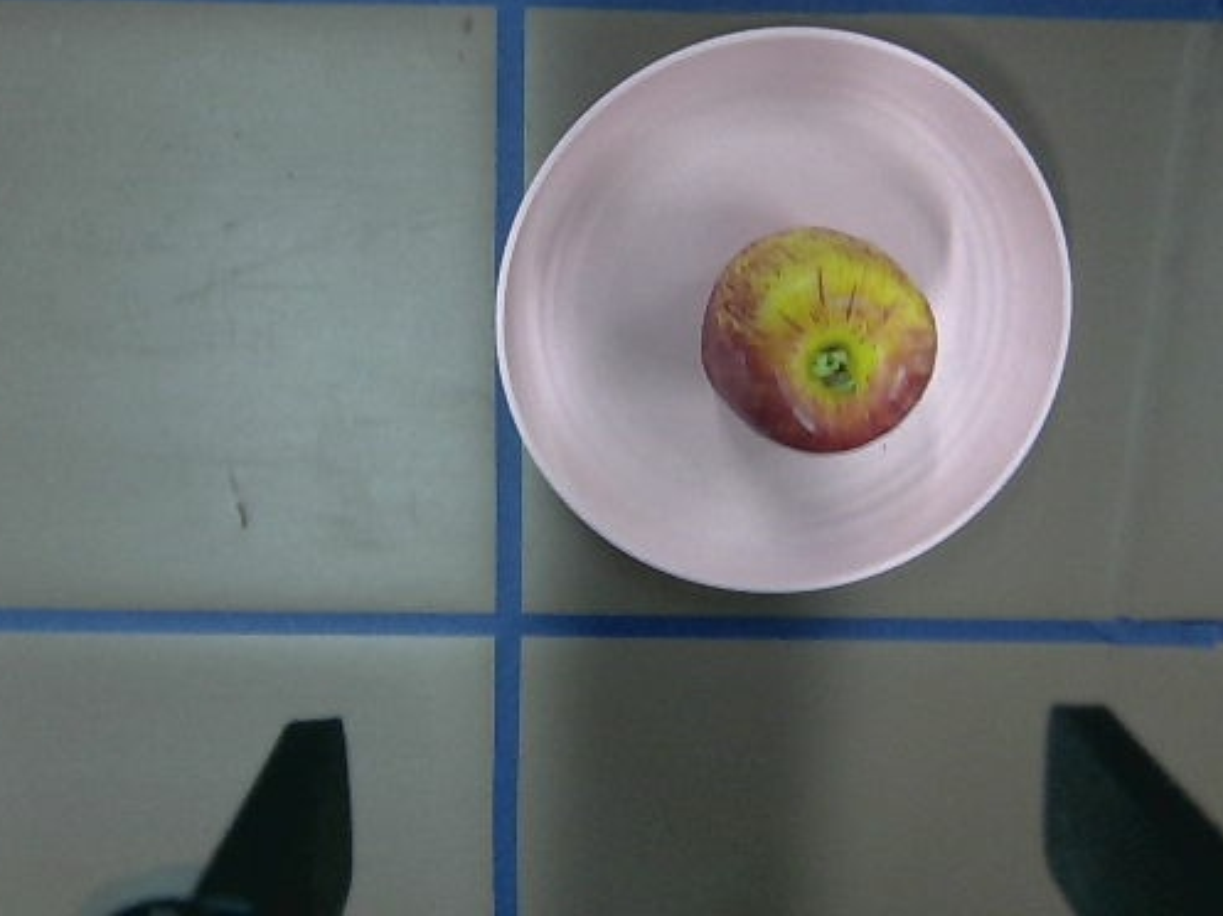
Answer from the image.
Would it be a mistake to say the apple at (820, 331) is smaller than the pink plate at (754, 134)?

No.

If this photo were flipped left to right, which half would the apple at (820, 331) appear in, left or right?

Left.

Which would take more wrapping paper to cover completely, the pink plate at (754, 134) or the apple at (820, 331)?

The pink plate.

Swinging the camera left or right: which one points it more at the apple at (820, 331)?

Right.

